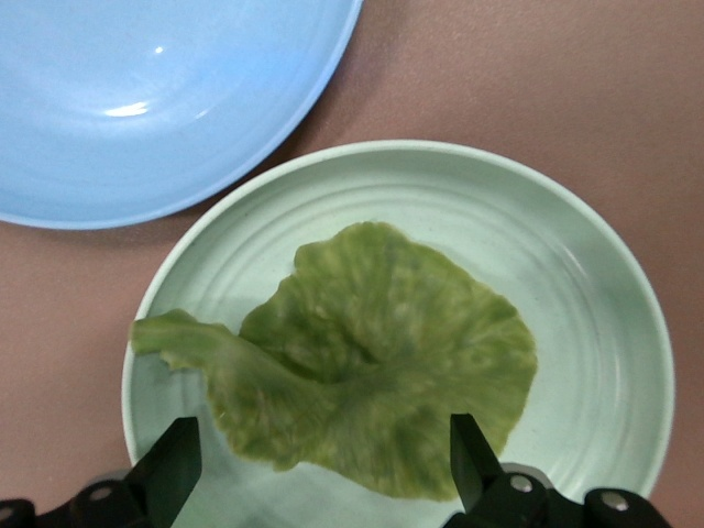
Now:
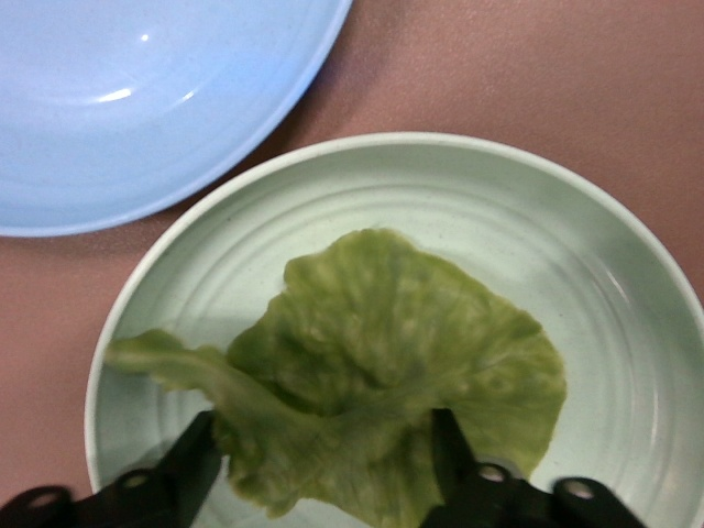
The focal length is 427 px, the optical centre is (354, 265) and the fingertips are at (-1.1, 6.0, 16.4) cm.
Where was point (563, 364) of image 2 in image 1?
[535, 342]
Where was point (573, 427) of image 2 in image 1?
[546, 396]
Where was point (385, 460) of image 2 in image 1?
[380, 427]
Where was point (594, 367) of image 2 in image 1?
[566, 344]
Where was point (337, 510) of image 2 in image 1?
[339, 477]
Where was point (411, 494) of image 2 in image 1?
[404, 458]
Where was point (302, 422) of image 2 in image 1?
[304, 387]
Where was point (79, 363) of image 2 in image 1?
[115, 345]
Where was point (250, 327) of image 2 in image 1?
[262, 304]
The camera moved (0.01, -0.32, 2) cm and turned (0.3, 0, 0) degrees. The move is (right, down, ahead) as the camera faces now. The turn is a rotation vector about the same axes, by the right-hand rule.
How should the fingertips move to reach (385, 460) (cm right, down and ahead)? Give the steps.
Match in image 1: (380, 427)
Lens distortion: small
Without the rotation = (380, 427) rotated by (-0.3, 0, 0) degrees = (380, 430)
Shift in y = 430 - 460 = -30 px
Pixels from centre = 430 - 265 = 165 px
Depth = (focal length · move down - pixels from centre · move ahead) / shift = (427 · (-0.32) - 165 · 2) / (-30) = (-136.64 - 330) / (-30) = -466.64 / (-30) = 15.6 cm
Right of the camera = (x - centre x) · depth / focal length = (385 - 354) · 15.6 / 427 = 1.1 cm
Down from the camera = (y - centre y) · depth / focal length = (460 - 265) · 15.6 / 427 = 7.1 cm
From the fingertips = (right, down, depth) - fingertips = (1.1, 7.1, 15.6) - (-1.1, 6.0, 16.4) = (2.2, 1.1, -0.8) cm
Would closing now pinch that exact spot? maybe
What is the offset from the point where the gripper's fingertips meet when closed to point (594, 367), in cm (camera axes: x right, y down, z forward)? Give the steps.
Match in image 1: (566, 344)
Lens distortion: small
Without the rotation = (566, 344) rotated by (-0.3, 0, 0) degrees = (566, 346)
Shift in x = 566 - 594 = -28 px
Pixels from centre = 566 - 354 = 212 px
Depth = (focal length · move right - pixels from centre · move ahead) / shift = (427 · 0.01 - 212 · 2) / (-28) = (4.27 - 424) / (-28) = -419.73 / (-28) = 15.0 cm
Right of the camera = (x - centre x) · depth / focal length = (594 - 354) · 15.0 / 427 = 8.4 cm
Down from the camera = (y - centre y) · depth / focal length = (367 - 265) · 15.0 / 427 = 3.6 cm
From the fingertips = (right, down, depth) - fingertips = (8.4, 3.6, 15.0) - (-1.1, 6.0, 16.4) = (9.5, -2.4, -1.4) cm
Would closing now pinch that exact spot? no
